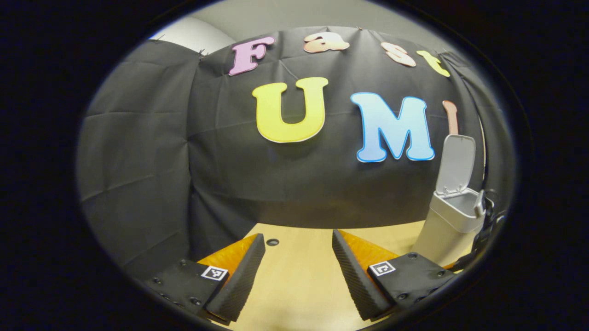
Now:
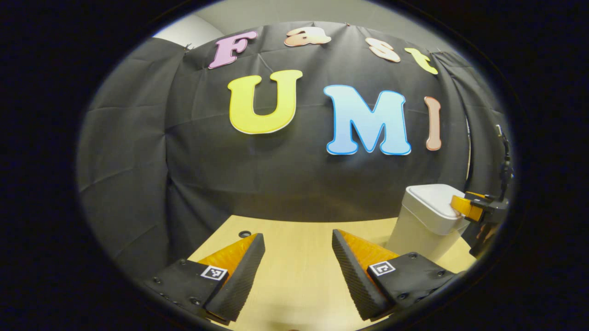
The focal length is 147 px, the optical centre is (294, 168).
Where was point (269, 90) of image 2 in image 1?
[296, 98]
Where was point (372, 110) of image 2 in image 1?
[397, 117]
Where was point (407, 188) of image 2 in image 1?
[435, 192]
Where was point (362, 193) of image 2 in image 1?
[389, 199]
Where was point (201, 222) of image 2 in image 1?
[225, 230]
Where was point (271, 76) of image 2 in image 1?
[297, 83]
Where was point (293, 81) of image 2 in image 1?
[320, 89]
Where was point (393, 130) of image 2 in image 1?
[418, 136]
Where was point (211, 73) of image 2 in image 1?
[233, 80]
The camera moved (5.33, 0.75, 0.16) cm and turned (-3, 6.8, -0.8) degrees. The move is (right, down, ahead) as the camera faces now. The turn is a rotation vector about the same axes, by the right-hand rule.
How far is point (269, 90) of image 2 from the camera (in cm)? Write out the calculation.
Match in image 1: (296, 98)
Lens distortion: too large to triangulate
Estimated depth ≈ 53.5 cm
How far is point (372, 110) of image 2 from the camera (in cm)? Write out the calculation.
Match in image 1: (397, 117)
Lens distortion: too large to triangulate
Estimated depth ≈ 49.8 cm
